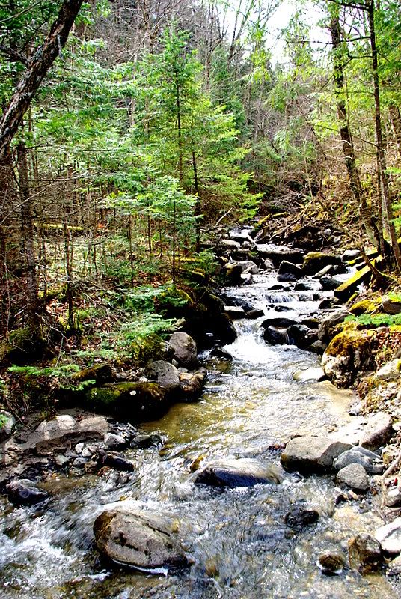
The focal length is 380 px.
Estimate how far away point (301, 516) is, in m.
4.262
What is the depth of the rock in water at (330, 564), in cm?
357.8
